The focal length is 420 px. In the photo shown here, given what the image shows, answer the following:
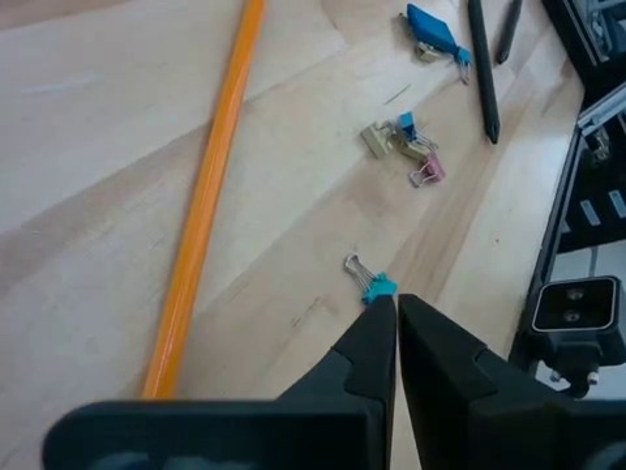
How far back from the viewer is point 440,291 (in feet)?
0.672

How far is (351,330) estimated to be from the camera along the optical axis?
82mm

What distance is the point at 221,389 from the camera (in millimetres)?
127

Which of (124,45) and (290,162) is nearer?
(124,45)

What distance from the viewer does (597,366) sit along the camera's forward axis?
0.205m

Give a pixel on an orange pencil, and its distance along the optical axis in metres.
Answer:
(205, 210), 0.137 metres

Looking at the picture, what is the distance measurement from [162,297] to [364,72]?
0.497 feet

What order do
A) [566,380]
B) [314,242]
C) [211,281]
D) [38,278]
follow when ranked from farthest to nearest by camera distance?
1. [566,380]
2. [314,242]
3. [211,281]
4. [38,278]

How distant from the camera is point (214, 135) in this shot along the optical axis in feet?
0.486

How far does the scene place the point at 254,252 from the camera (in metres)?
0.147

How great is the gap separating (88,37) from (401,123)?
0.139m

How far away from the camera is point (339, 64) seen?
204 mm

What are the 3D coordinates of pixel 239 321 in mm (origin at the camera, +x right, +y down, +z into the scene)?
(-23, 27, 137)

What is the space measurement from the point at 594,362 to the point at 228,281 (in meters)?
0.192

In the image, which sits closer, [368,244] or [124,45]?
[124,45]

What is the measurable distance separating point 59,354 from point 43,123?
0.196ft

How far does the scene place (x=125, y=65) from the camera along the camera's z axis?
137mm

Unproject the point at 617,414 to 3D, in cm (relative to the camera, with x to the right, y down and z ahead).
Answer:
(2.5, 1.5, 3.2)
